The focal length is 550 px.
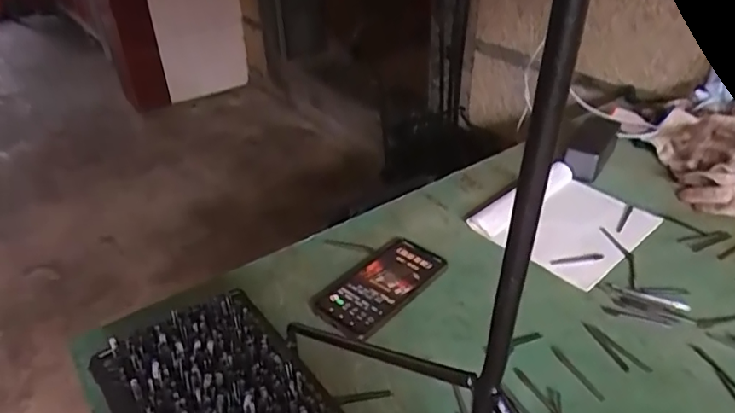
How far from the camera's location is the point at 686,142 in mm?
855

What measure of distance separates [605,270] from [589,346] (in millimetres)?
127

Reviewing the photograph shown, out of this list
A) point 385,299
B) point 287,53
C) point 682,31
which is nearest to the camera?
point 385,299

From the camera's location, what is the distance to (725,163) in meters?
0.802

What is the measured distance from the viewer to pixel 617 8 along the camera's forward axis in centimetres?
109.4

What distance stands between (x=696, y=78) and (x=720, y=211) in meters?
0.386

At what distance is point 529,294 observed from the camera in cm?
62.7

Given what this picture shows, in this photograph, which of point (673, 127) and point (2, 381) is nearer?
point (673, 127)

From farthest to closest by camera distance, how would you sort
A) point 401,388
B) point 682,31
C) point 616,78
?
point 616,78
point 682,31
point 401,388

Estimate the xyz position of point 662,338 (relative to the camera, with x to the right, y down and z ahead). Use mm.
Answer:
(309, 138, 580)

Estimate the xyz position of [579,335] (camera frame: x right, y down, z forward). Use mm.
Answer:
(224, 136, 583)

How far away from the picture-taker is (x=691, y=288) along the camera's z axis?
0.637 m

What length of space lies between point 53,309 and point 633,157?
4.465 feet

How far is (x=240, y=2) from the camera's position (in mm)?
1898

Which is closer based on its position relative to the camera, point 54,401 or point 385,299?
point 385,299

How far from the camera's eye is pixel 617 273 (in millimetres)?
659

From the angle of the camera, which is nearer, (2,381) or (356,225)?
(356,225)

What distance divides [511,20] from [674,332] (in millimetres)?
888

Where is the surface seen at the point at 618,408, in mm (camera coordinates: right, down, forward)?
(231, 186, 508)

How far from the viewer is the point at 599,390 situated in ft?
1.729

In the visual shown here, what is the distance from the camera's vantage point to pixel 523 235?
0.674 feet

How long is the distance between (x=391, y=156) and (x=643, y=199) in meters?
0.747

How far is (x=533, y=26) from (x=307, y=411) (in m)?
1.148
